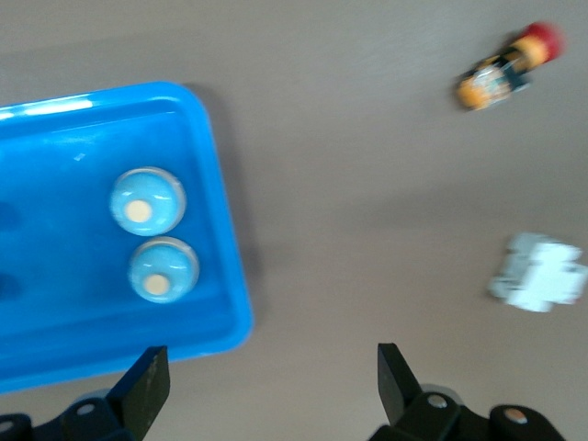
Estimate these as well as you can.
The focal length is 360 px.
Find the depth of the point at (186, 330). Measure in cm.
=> 37.6
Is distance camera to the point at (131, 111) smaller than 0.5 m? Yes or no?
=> yes
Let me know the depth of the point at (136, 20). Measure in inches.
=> 11.8
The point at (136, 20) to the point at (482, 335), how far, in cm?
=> 49.0
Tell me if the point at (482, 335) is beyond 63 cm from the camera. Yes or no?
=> no
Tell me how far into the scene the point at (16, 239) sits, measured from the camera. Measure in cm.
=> 34.2
